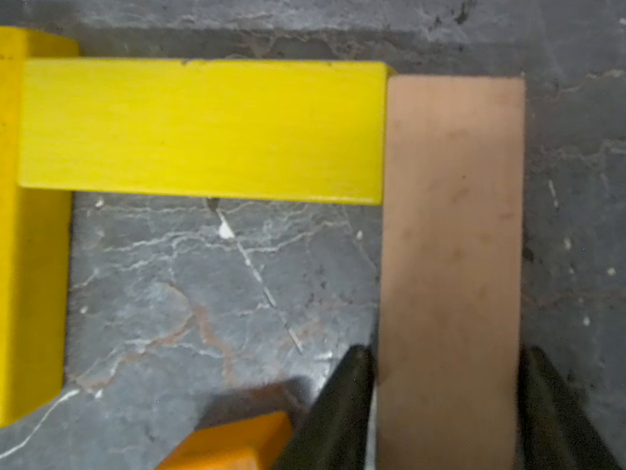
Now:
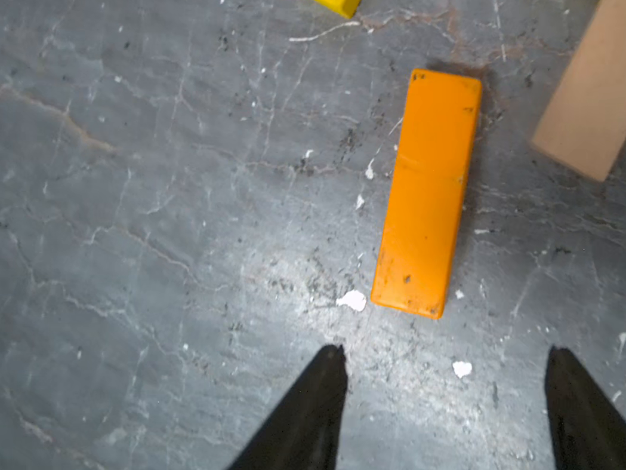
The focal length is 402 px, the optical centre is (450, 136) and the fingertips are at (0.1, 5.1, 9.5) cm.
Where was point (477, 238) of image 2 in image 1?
out of view
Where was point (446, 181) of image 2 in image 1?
out of view
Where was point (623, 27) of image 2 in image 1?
[433, 265]
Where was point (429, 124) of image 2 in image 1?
out of view
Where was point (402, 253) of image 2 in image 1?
out of view
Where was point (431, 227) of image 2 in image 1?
out of view
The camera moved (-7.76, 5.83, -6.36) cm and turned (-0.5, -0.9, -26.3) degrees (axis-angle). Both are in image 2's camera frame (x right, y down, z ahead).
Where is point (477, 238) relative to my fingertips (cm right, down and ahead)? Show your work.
In image 1: out of view, so can't triangulate
Estimated depth ≈ 16.5 cm
Right of the camera ≈ 1.1 cm
Down from the camera ≈ 3.9 cm
Offset = (right, down, depth) - fingertips = (1.1, 3.9, 16.5) - (0.1, 5.1, 9.5) = (1.0, -1.2, 7.0) cm
Is that point where the fingertips would close? no
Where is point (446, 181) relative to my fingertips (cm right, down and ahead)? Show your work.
In image 1: out of view, so can't triangulate
Estimated depth ≈ 15.3 cm
Right of the camera = (x - centre x) · depth / focal length = (446 - 450) · 15.3 / 402 = -0.2 cm
Down from the camera = (y - centre y) · depth / focal length = (181 - 136) · 15.3 / 402 = 1.7 cm
Offset = (right, down, depth) - fingertips = (-0.2, 1.7, 15.3) - (0.1, 5.1, 9.5) = (-0.3, -3.4, 5.8) cm
Is that point where the fingertips would close? no
